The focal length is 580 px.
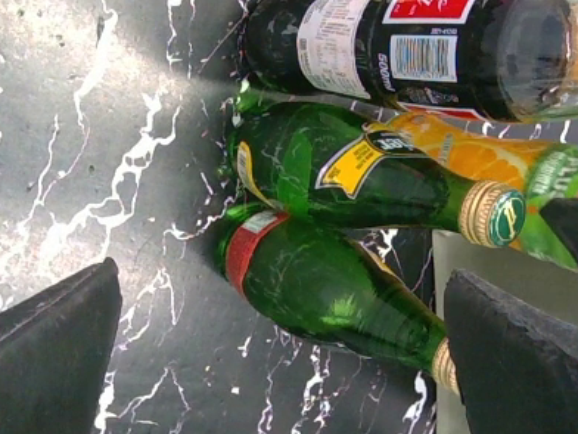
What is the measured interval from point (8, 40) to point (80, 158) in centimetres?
7.0

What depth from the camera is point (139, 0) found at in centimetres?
31.2

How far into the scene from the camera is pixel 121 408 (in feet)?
1.220

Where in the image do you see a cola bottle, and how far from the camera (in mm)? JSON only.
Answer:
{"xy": [444, 43], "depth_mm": 227}

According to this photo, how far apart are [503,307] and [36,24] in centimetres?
26.8

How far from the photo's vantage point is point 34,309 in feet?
0.359

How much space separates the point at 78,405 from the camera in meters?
0.122

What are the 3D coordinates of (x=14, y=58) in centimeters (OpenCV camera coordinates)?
(-13.8, -7.9, 28.4)

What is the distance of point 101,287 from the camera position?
135 millimetres

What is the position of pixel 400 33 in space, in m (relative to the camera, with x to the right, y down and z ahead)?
(0.047, -0.078, 0.244)

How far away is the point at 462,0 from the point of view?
22.4 cm

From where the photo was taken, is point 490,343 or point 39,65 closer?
point 490,343

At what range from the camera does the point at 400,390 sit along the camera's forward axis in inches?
21.04

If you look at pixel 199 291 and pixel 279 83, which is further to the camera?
pixel 199 291

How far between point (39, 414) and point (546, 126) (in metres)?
0.559

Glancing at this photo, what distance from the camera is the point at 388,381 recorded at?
52.2cm

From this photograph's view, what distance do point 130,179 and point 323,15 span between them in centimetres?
14.3

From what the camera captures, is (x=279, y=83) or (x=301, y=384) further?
(x=301, y=384)
